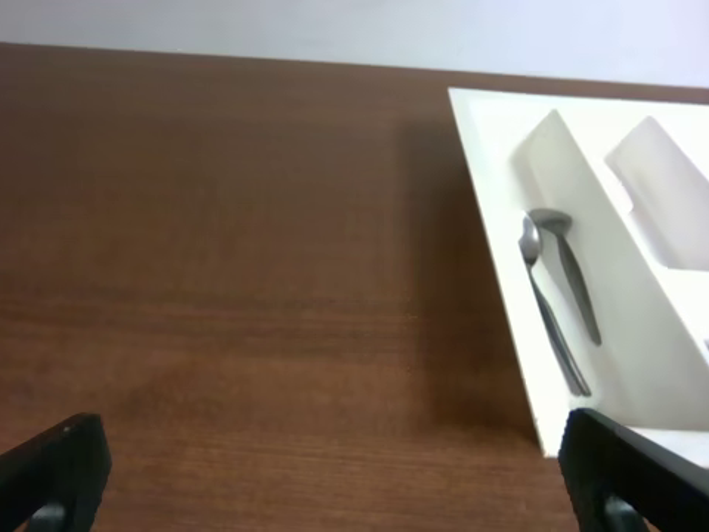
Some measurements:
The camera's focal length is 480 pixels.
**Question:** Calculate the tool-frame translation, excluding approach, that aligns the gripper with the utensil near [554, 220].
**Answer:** You'd move 162 mm right and 55 mm down.

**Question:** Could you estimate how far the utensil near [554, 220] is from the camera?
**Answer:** Roughly 360 mm from the viewpoint.

